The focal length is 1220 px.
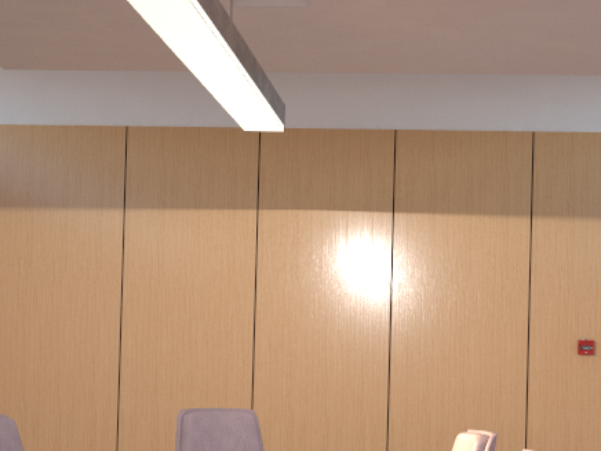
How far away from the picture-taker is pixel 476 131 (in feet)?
31.8

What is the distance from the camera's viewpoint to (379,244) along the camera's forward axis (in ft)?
31.8

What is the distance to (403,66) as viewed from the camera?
7.81 meters

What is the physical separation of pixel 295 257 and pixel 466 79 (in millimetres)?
1954

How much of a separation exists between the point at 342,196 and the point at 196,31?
5.58m

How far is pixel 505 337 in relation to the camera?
952 centimetres

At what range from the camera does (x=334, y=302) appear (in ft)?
31.8

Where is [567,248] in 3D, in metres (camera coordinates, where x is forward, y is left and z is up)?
(9.54, -2.09, -0.18)

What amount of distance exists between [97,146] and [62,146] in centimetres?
28

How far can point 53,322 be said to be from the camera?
993 centimetres

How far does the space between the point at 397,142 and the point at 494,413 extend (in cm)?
227

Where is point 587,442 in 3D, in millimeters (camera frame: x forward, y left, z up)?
(9371, -2241, -1684)

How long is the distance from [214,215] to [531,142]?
258 centimetres

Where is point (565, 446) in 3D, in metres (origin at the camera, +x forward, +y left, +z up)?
(9.39, -2.07, -1.72)

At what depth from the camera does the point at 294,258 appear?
976cm

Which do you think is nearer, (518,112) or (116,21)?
(116,21)

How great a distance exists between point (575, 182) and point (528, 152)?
437 millimetres

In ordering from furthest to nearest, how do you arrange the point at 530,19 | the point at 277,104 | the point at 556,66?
the point at 556,66, the point at 530,19, the point at 277,104

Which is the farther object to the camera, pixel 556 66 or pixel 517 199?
pixel 517 199

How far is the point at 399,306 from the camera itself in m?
9.63

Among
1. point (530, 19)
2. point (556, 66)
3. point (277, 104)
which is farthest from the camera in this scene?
point (556, 66)

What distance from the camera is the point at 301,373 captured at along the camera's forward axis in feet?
31.7

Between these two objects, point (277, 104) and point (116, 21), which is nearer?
point (277, 104)
